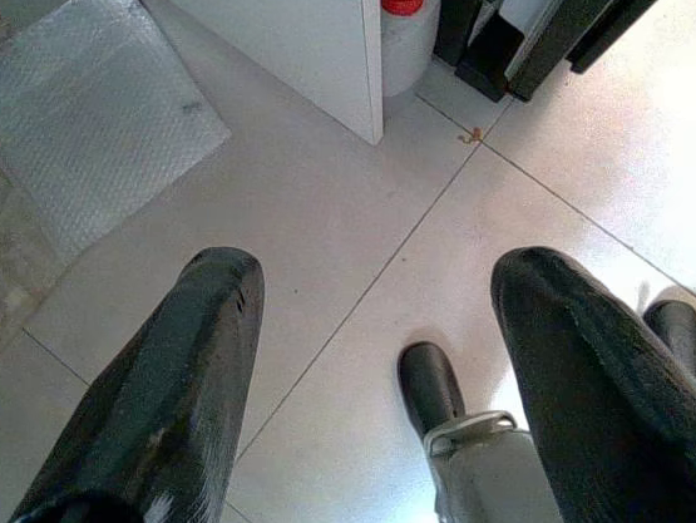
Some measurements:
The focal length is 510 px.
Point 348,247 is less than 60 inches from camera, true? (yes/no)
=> Yes
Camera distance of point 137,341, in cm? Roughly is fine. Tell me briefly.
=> From the viewpoint of this photo, point 137,341 is 7 centimeters away.
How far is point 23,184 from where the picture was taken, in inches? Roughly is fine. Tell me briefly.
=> Point 23,184 is at a depth of 27 inches.
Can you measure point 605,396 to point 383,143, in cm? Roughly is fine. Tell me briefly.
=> Measured point to point, point 605,396 and point 383,143 are 62 centimeters apart.
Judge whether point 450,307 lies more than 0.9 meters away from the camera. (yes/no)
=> No
